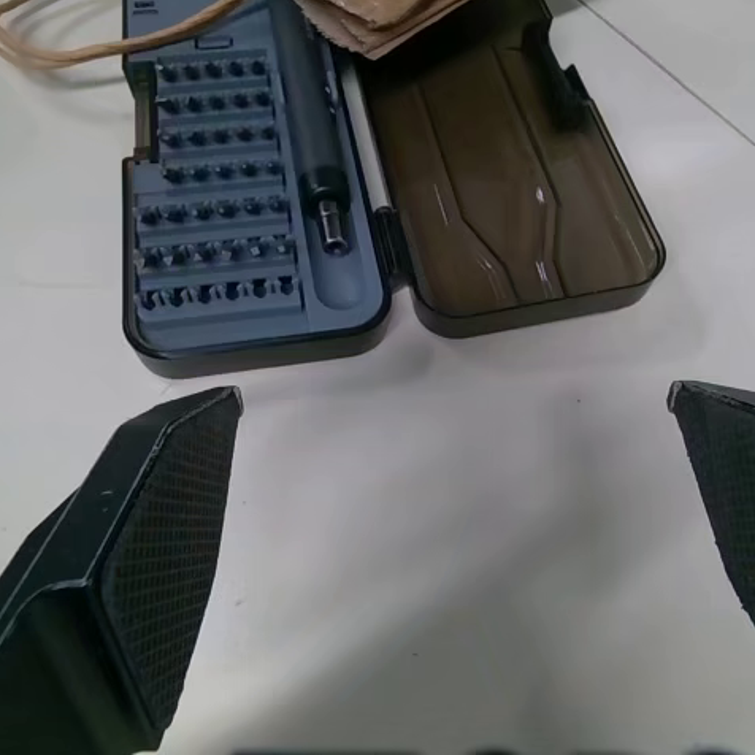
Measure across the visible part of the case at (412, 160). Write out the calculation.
True size ≈ 17.7 cm
Edges: (124, 200), (608, 134)
Apparent size = √((608 − 124)² + (200 − 134)²) = 488 px
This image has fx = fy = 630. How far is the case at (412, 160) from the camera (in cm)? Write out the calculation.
Depth = focal length × true size / apparent size = 630 × 17.7 / 488 = 22.9 cm
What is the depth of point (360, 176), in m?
0.219
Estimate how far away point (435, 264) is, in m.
0.206
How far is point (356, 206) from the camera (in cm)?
21.2
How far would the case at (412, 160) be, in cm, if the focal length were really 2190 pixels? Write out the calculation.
Depth = focal length × true size / apparent size = 2190 × 17.7 / 488 = 79.4 cm
